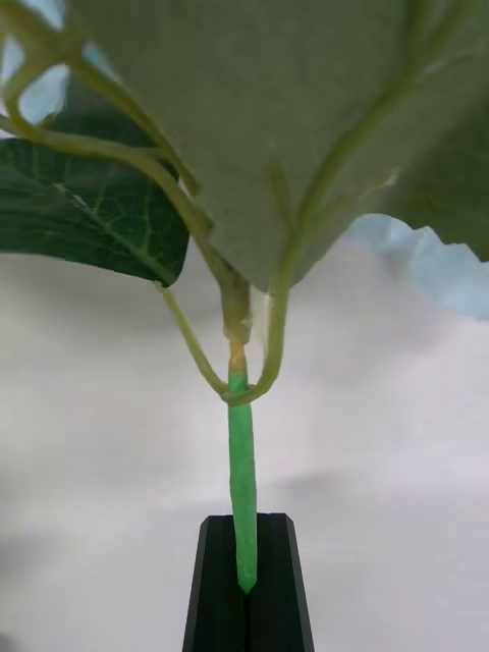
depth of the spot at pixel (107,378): 12.3 cm
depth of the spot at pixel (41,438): 12.8 cm
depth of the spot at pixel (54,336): 12.1 cm
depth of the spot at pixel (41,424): 12.7 cm
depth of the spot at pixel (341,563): 13.2 cm
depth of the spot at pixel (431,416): 12.2 cm
